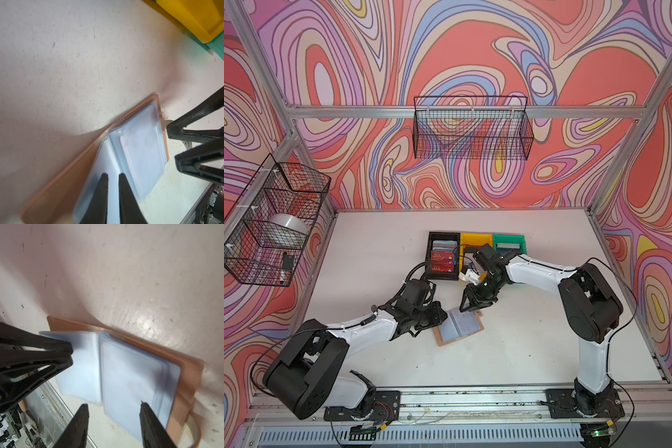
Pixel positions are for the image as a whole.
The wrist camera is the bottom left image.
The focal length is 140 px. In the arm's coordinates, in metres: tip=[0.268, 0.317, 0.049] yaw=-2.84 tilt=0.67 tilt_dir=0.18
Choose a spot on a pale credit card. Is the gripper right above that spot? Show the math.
Pale credit card: pixel (130, 378)
Spot straight below the gripper: (140, 382)
Gap right in the picture ~ -0.011 m
Gap up in the picture ~ -0.001 m
Picture right, in the arm's axes = (cos(yaw), sin(yaw)) = (cos(-2.84), sin(-2.84)) = (-0.955, -0.297)
Picture up, in the arm's axes = (-sin(yaw), cos(yaw)) = (0.297, -0.955)
Move = gap right * picture right + gap up * picture up = -0.011 * (-0.955, -0.297) + (-0.001) * (0.297, -0.955) = (0.010, 0.004) m
Goal = tip + move = (0.268, 0.317) + (0.010, 0.004) = (0.278, 0.321) m
Length of the move = sqrt(0.010**2 + 0.004**2) = 0.011 m
Lined up (within 0.02 m)? 0.011 < 0.02, so yes
